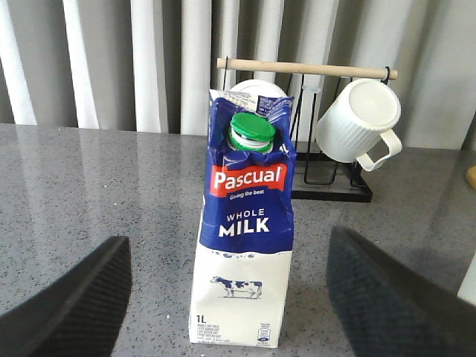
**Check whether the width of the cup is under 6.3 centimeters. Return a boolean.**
False

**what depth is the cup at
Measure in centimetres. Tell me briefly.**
In camera coordinates, the cup has a depth of 44.2 centimeters.

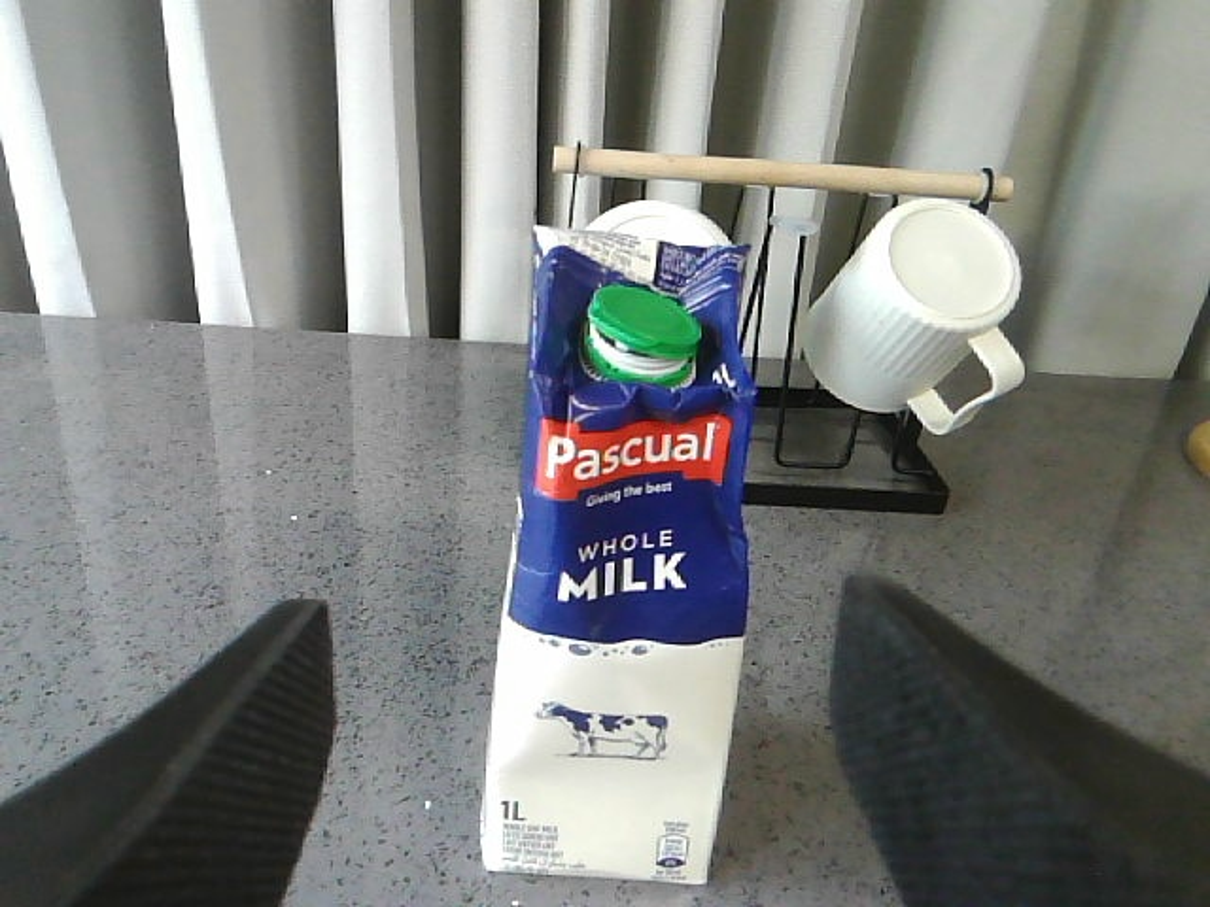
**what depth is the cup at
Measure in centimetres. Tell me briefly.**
In camera coordinates, the cup has a depth of 44.0 centimeters.

